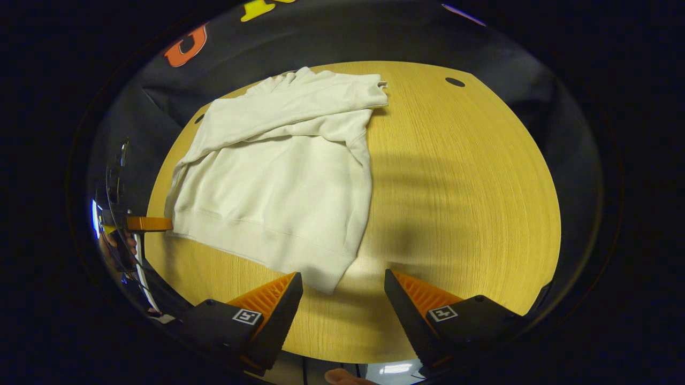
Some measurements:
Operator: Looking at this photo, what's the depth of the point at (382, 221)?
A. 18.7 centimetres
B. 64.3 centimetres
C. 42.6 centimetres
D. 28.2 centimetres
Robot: A
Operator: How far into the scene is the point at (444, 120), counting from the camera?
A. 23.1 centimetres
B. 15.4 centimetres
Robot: A
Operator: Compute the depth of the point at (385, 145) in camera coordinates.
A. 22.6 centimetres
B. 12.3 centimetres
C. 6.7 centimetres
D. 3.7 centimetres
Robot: A
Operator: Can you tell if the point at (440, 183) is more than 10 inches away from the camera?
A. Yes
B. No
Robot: B
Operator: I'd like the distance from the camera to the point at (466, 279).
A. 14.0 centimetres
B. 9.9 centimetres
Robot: A
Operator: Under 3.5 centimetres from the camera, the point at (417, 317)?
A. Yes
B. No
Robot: B
